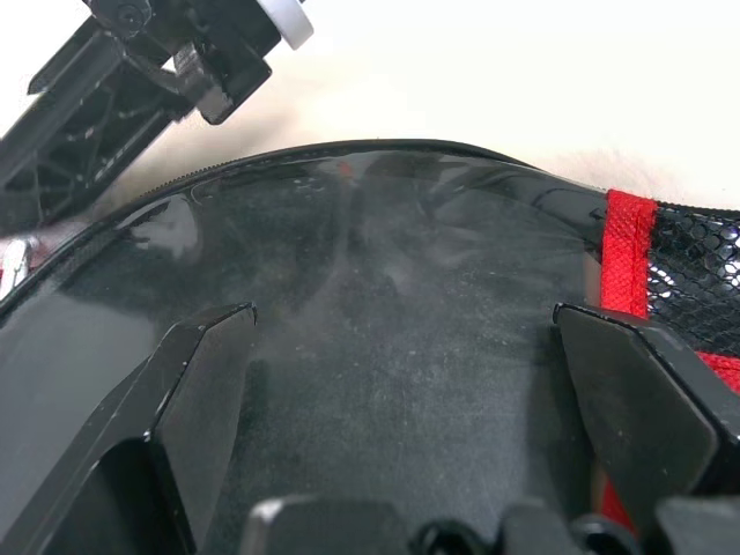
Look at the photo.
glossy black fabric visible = yes
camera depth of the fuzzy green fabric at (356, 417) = fuzzy green fabric not found
